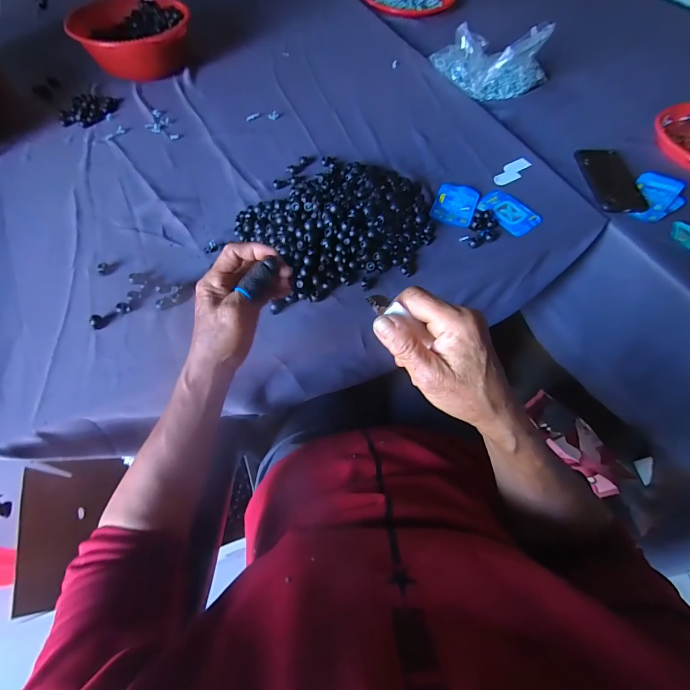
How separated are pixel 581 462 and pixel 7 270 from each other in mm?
1049

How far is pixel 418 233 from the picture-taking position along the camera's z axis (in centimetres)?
54.4

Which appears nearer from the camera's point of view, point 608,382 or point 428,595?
point 428,595

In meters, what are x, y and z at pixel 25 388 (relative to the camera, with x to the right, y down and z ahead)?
(-0.375, 0.051, 0.421)

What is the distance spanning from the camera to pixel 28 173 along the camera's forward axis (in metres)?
0.624

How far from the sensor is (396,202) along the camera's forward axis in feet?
1.791

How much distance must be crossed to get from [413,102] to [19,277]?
0.750 meters

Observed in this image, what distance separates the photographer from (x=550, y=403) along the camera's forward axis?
0.775 meters

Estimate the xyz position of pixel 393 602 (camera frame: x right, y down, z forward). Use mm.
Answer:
(29, 155, 216)

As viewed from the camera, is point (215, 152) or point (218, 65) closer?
point (215, 152)

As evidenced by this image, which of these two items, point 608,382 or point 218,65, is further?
point 218,65

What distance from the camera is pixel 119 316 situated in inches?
18.61

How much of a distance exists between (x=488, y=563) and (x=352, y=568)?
87mm

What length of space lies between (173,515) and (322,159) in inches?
22.98

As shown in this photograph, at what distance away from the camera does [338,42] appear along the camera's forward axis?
2.822 ft

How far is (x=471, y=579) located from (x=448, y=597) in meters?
0.018

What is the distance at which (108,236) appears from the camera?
54.7cm

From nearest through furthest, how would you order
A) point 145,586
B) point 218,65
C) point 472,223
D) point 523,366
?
point 145,586 < point 472,223 < point 218,65 < point 523,366

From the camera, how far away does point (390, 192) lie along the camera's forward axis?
1.817ft

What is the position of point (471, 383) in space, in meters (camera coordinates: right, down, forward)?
(0.085, 0.026, 0.239)

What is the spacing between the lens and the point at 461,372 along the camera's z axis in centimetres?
23.9

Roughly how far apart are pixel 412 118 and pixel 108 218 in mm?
575

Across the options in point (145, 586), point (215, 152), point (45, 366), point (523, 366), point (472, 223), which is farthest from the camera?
point (523, 366)
